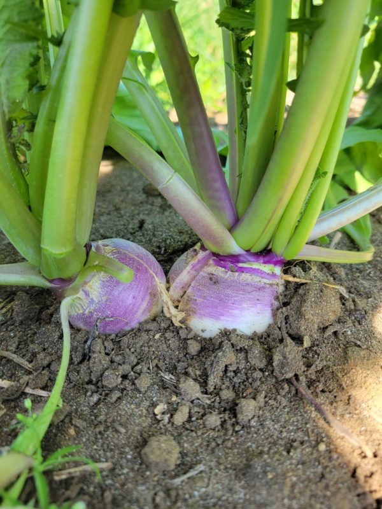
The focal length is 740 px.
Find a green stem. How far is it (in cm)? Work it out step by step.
Position in the image: (101, 115)
Opposite edges: (78, 241), (122, 18)
Size in pixels = sqrt((122 - 78)**2 + (241 - 18)**2) = 227 px
Real size ~ 13.5 cm
Distance from the camera = focal length * real size / size in pixels = 740 * 13.5 / 227 = 44.0 cm
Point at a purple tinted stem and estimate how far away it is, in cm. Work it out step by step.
Position in the image: (191, 114)
Opposite edges: (158, 13), (227, 227)
Size in pixels = sqrt((227 - 158)**2 + (227 - 13)**2) = 225 px
Real size ~ 14.9 cm
Distance from the camera = focal length * real size / size in pixels = 740 * 14.9 / 225 = 49.0 cm
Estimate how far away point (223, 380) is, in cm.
48.8
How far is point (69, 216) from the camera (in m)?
0.448
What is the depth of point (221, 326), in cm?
51.7
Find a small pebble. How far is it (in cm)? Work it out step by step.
Position in the image: (160, 453)
Opposite edges: (147, 465), (174, 441)
Size in pixels = sqrt((174 - 147)**2 + (465 - 441)**2) = 36 px
Real size ~ 2.1 cm
Distance from the camera = focal length * real size / size in pixels = 740 * 2.1 / 36 = 43.2 cm
